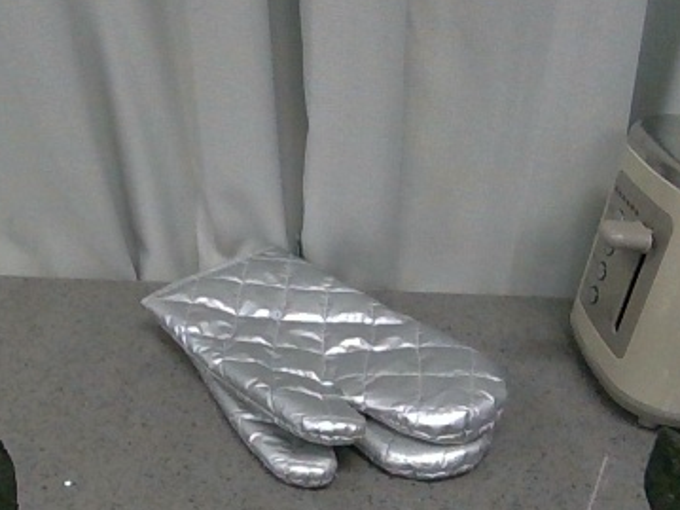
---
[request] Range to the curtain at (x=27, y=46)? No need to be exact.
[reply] Approx. 584 millimeters.
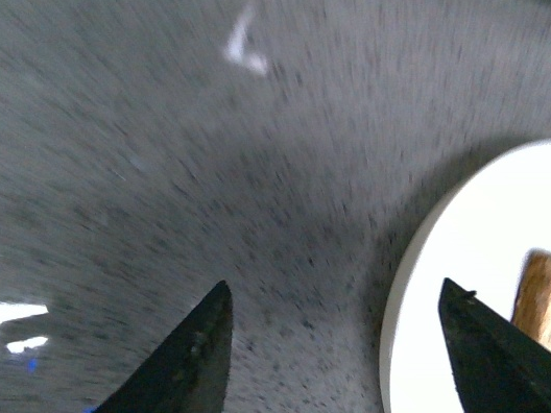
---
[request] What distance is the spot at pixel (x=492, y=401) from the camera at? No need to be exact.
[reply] Approx. 76 millimeters.
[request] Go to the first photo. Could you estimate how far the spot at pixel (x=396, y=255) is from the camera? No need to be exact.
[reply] Approx. 698 millimeters.
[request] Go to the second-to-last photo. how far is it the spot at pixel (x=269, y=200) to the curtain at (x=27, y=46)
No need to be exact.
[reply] Approx. 231 millimeters.
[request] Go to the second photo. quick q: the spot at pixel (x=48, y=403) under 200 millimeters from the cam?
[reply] Yes.
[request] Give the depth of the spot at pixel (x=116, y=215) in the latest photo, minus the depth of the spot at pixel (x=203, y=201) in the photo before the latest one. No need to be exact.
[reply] -519 millimeters.
